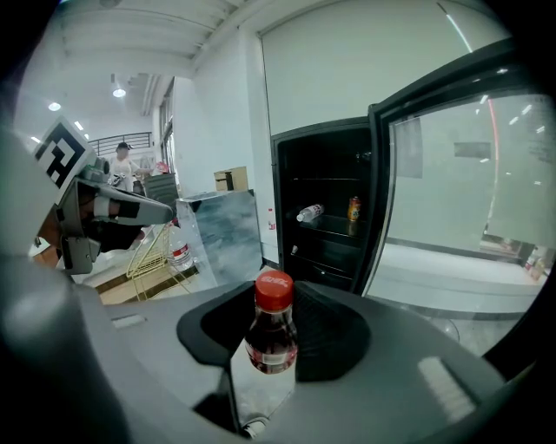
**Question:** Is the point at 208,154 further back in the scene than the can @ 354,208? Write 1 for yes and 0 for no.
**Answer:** 1

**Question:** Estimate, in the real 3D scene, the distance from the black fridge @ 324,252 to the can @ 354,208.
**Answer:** 335 mm

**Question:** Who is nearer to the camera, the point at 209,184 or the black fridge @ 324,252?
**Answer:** the black fridge @ 324,252

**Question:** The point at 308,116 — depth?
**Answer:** 832 mm

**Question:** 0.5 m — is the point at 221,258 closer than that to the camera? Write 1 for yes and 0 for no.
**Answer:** 0

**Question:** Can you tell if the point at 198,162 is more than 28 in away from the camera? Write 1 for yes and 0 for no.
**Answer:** 1

